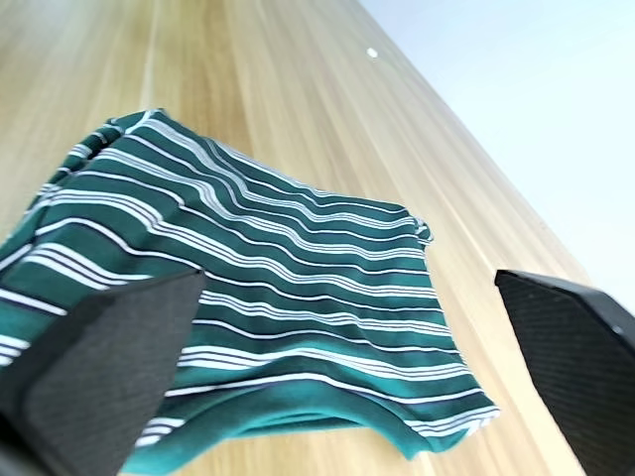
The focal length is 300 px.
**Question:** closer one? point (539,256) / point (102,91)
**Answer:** Point (102,91).

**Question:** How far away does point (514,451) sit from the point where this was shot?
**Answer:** 9.6 inches.

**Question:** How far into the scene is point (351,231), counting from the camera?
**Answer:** 11.2 inches.

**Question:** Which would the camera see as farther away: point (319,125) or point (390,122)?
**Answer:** Point (390,122).

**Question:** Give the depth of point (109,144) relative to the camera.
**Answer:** 7.9 inches.

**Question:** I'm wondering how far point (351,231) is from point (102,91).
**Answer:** 9.5 inches.

